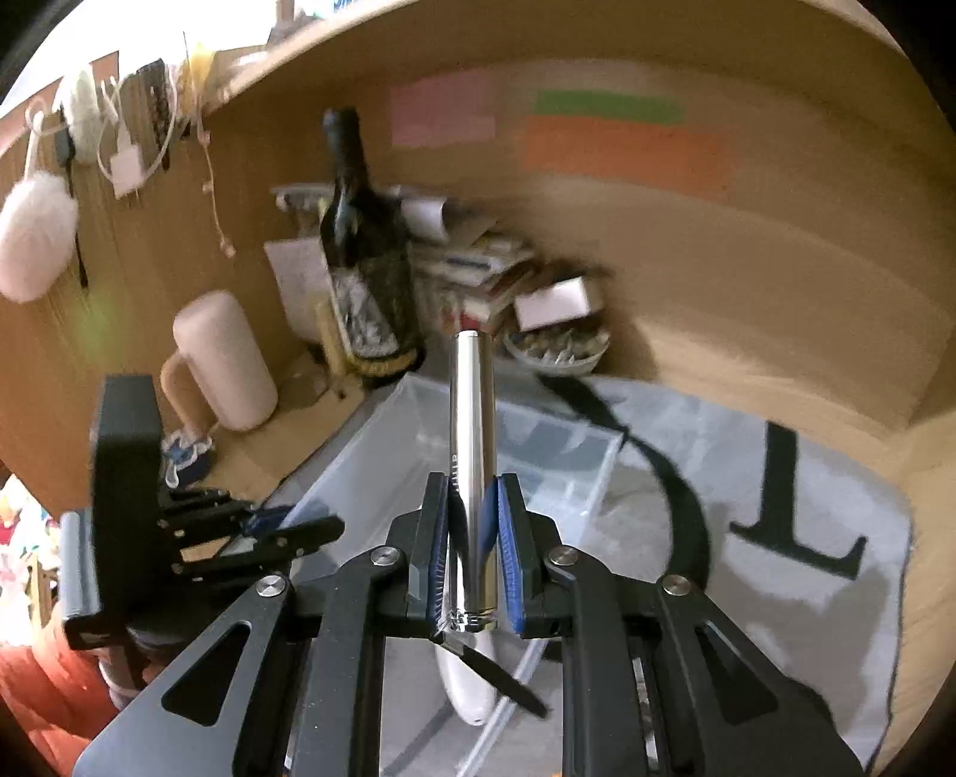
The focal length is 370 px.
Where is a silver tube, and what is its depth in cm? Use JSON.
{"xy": [469, 592], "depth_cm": 10.2}
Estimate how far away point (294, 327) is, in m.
0.445
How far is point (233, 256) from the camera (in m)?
0.336
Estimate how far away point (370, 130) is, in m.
0.385
